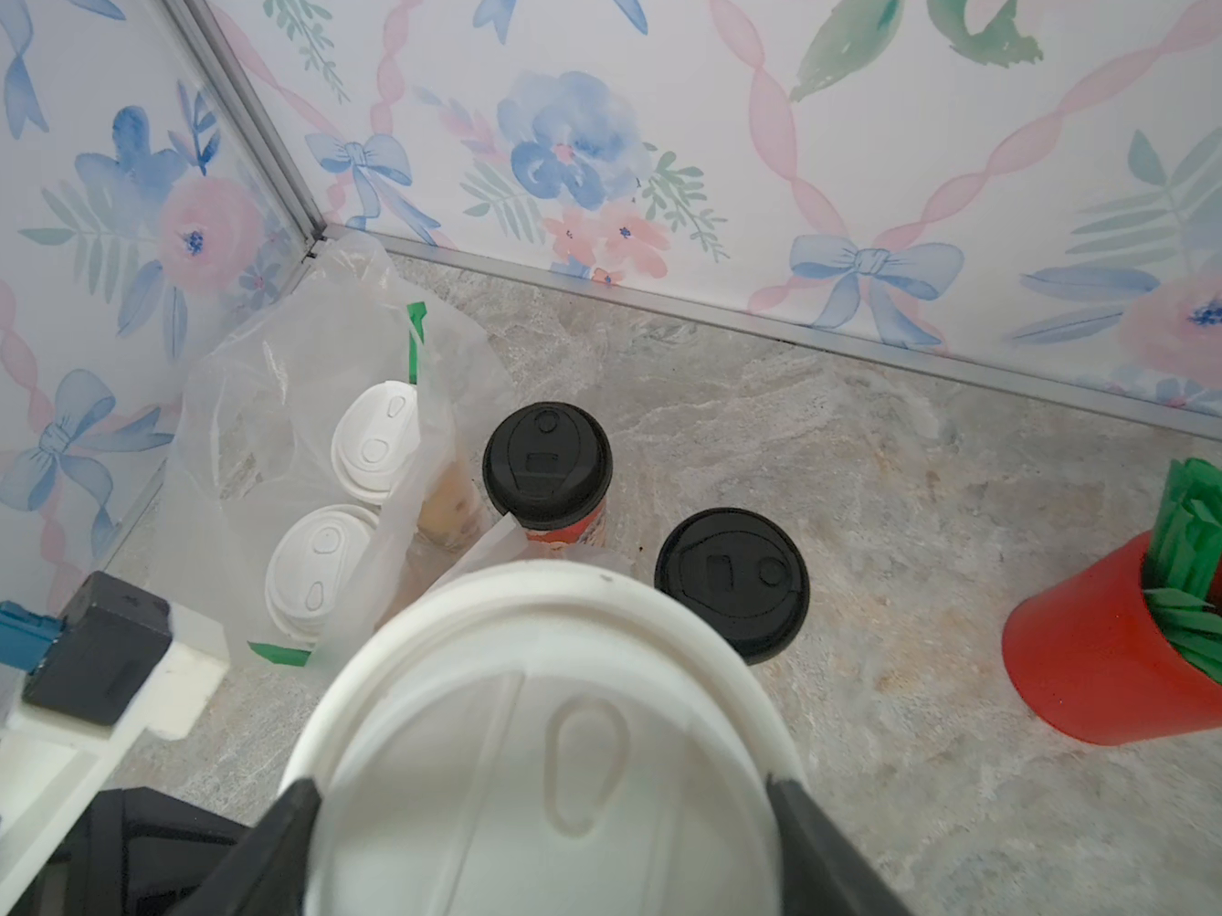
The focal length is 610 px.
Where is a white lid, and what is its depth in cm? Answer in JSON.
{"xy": [374, 443], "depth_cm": 43.8}
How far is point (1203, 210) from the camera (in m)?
0.437
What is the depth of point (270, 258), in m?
0.823
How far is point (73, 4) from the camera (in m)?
0.552
